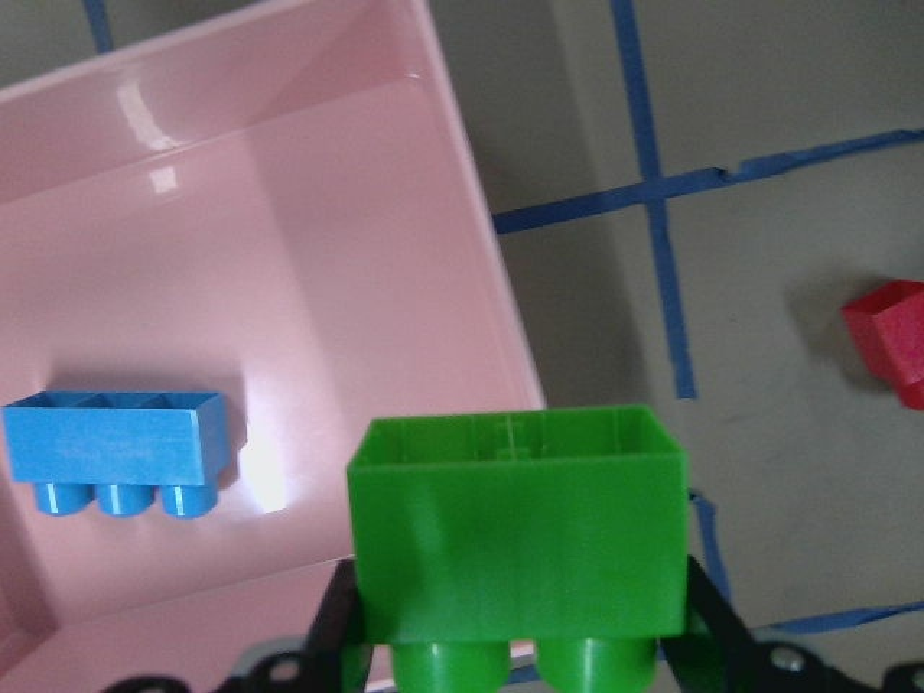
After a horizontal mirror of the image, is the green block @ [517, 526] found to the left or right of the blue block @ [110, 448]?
left
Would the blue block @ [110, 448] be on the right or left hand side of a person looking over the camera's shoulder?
left
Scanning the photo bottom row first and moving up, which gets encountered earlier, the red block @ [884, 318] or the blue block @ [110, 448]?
the blue block
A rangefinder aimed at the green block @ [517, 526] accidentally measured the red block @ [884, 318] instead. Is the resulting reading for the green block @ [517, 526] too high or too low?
too high
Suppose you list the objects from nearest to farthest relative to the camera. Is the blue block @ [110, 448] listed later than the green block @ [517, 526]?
yes
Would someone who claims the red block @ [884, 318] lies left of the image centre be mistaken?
yes
